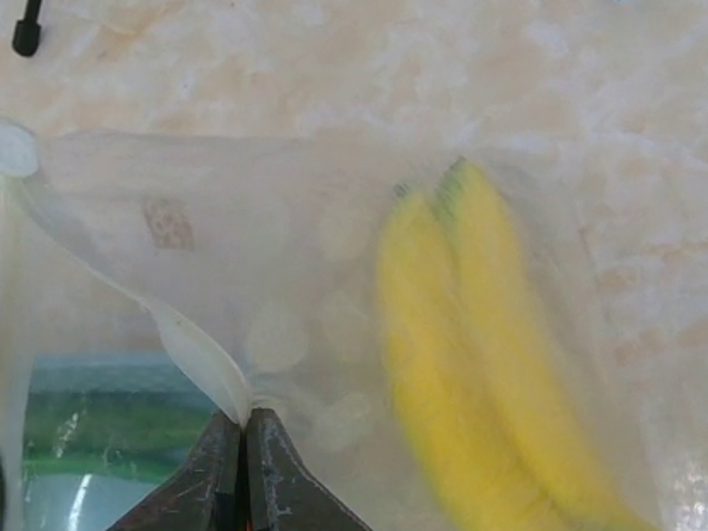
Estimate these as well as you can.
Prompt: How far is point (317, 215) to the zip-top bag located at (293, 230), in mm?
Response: Approx. 15 mm

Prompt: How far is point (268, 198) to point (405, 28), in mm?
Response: Approx. 117 mm

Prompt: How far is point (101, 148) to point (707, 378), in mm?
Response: Approx. 338 mm

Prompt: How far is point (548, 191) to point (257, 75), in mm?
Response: Approx. 172 mm

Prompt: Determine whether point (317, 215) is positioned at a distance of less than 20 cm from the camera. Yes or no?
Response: No

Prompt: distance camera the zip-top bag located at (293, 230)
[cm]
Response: Approx. 39.3 cm

